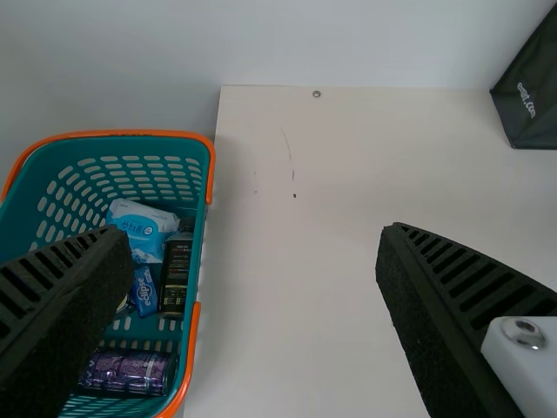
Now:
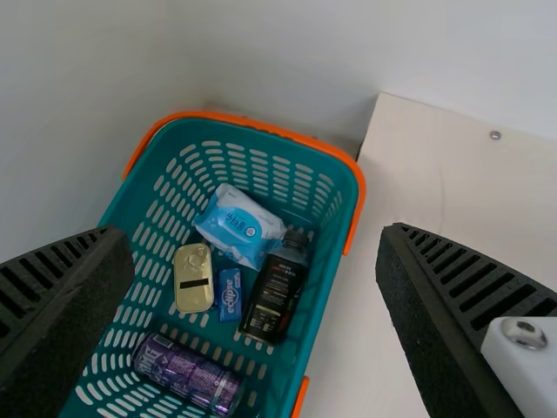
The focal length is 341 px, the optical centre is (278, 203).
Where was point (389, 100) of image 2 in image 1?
[230, 90]
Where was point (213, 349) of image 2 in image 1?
[143, 343]
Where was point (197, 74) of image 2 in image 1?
[66, 115]
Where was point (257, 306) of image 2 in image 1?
[166, 286]
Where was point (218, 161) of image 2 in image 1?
[101, 178]
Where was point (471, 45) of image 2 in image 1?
[265, 30]
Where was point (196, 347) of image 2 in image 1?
[125, 346]
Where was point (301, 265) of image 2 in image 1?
hidden
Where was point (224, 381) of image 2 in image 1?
[152, 361]
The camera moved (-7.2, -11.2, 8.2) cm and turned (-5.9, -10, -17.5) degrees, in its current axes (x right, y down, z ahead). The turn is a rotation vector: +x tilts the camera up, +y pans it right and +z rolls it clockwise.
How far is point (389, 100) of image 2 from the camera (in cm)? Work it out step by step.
Match in image 1: (230, 90)
Lens distortion: small
Corrected for the turn = (230, 90) rotated by (5.9, 10, 17.5) degrees = (331, 49)
Parallax in x = 331 − 389 = -58 px
Pixels from centre = 331 − 278 = 53 px
Depth = (focal length × move right − pixels from centre × move ahead) ÷ parallax = (341 × (-7.2) − 53 × 8.2) ÷ (-58) = (-2455.2 − 434.6) ÷ (-58) = -2889.8 ÷ (-58) = 49.8 cm
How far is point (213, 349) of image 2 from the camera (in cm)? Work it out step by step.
Match in image 1: (143, 343)
Lens distortion: small
Corrected for the turn = (143, 343) rotated by (5.9, 10, 17.5) degrees = (183, 263)
Parallax in y = 263 − 349 = -86 px
Pixels from centre = 263 − 203 = 60 px
Depth = (focal length × move down − pixels from centre × move ahead) ÷ parallax = (341 × (-11.2) − 60 × 8.2) ÷ (-86) = (-3819.2 − 492) ÷ (-86) = -4311.2 ÷ (-86) = 50.1 cm
